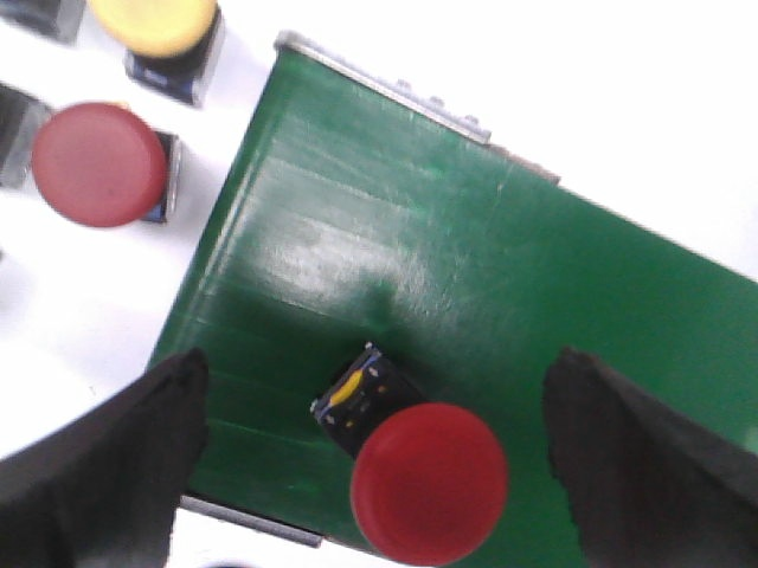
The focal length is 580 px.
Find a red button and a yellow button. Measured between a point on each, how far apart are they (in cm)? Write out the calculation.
Red button: pixel (430, 473), depth ≈ 15.5 cm
Yellow button: pixel (156, 28), depth ≈ 18.1 cm
Gap across the image ≈ 15.2 cm
Depth gap = 18.1 - 15.5 = 2.6 cm
Distance = √(gap across the image² + depth gap²) = √(15.2² + 2.6²) = 15.4 cm
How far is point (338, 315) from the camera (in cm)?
20.4
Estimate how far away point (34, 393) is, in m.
0.25
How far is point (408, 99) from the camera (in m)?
0.20
